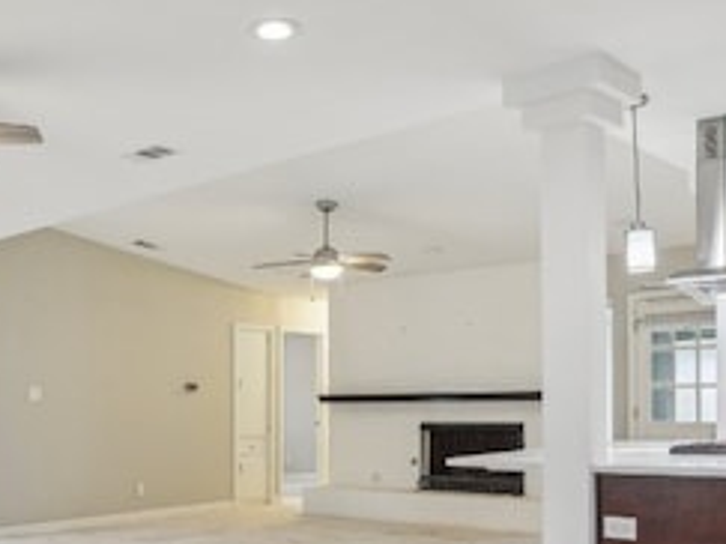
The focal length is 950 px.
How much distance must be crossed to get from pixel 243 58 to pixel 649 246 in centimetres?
195

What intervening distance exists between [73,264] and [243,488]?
131 inches

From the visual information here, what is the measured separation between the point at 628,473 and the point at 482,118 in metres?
2.68

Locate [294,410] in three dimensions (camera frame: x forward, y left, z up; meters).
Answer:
(14.12, 1.06, -2.11)

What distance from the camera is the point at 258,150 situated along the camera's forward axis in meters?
5.01

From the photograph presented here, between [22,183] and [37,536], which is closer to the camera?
[22,183]

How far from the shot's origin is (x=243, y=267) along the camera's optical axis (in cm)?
977

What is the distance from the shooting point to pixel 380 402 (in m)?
9.84

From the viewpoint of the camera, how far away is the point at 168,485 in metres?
9.44

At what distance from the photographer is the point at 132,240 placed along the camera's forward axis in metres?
8.93

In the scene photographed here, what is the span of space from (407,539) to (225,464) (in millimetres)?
2931

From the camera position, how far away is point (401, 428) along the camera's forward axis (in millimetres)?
9766

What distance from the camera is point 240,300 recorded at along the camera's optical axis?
10.7 m

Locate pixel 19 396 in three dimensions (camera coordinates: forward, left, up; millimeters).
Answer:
(8057, 3038, -1089)

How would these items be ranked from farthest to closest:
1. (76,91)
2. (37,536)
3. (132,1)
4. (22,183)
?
1. (37,536)
2. (22,183)
3. (76,91)
4. (132,1)

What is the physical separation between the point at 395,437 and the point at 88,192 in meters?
5.00

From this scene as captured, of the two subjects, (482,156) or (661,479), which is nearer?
(661,479)

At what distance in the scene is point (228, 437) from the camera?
404 inches

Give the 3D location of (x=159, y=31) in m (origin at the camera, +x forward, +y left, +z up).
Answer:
(3.43, 0.72, 0.82)

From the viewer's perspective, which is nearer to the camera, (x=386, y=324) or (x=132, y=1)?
(x=132, y=1)

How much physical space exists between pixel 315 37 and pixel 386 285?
6.71 m

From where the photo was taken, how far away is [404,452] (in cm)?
971

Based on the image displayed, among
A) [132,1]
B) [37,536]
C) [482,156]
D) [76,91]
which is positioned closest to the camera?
[132,1]
